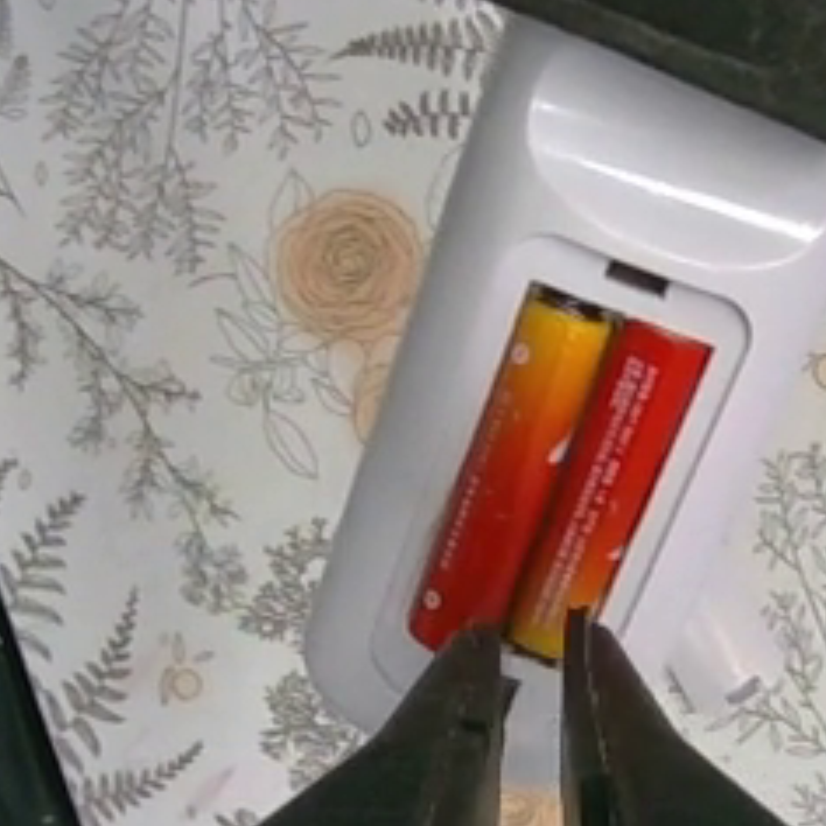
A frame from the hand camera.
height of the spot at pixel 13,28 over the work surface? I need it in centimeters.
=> 0
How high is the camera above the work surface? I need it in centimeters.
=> 36
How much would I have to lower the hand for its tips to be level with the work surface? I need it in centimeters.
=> 21
